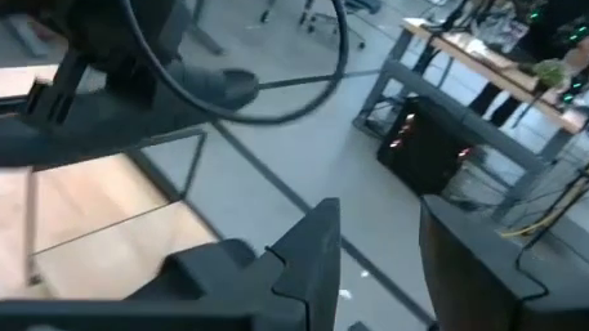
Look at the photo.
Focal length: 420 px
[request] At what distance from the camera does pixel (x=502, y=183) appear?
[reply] about 2.64 m
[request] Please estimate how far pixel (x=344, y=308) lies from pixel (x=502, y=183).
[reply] about 1.54 m
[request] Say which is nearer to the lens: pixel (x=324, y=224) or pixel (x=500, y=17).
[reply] pixel (x=324, y=224)
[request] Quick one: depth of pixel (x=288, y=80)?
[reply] about 3.16 m
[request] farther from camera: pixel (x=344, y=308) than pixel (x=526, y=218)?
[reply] no
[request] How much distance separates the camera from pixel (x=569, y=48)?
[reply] about 2.35 m
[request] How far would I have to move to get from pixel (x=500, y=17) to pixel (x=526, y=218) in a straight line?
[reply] about 1.38 m
